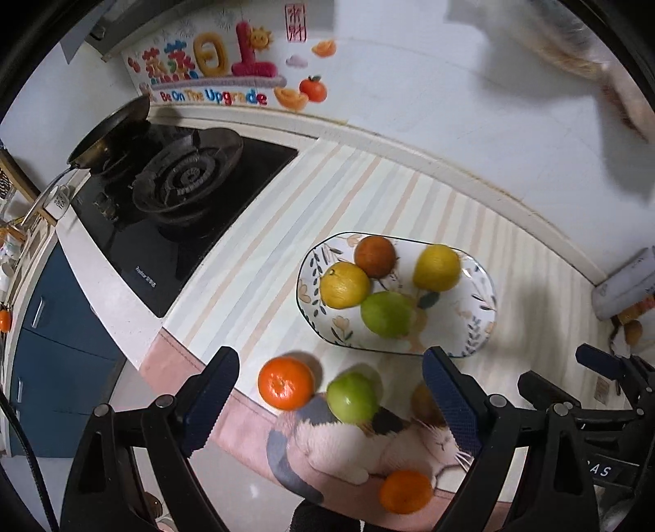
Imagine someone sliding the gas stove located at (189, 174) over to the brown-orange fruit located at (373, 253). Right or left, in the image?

Right.

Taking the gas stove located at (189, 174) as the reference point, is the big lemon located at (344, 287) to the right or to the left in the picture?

Right.

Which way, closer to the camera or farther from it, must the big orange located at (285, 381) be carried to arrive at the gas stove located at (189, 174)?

Farther.

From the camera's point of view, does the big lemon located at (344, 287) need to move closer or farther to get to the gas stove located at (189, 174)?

Farther.

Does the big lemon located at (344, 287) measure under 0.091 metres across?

Yes.

